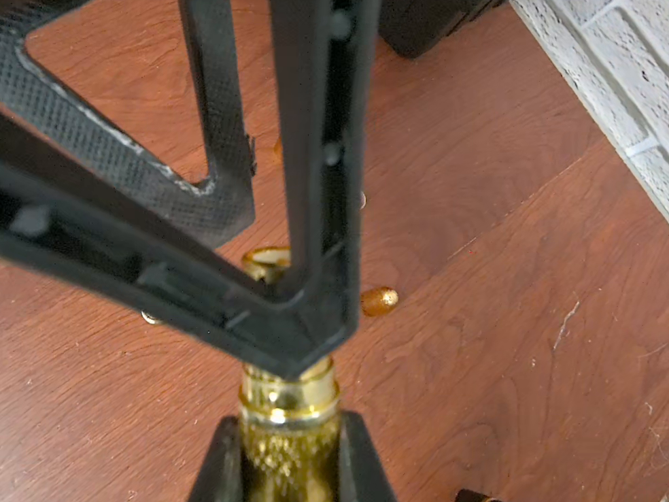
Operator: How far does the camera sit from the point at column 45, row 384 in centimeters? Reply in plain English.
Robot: Roughly 28.9 cm from the viewpoint.
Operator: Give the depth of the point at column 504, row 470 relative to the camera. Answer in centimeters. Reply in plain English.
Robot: It's roughly 38.5 cm from the lens.
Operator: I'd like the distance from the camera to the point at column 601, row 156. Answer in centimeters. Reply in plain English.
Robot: Its depth is about 49.3 cm.
